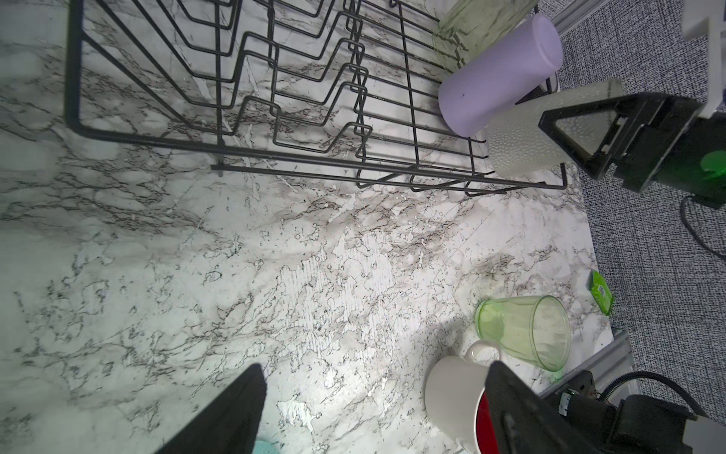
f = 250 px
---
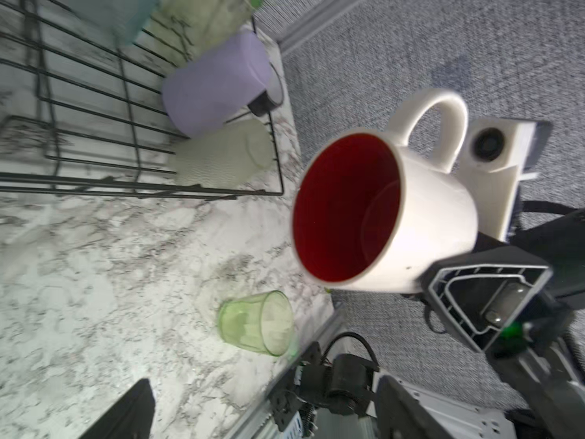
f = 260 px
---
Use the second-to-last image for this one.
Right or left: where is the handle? right
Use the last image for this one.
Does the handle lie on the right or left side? right
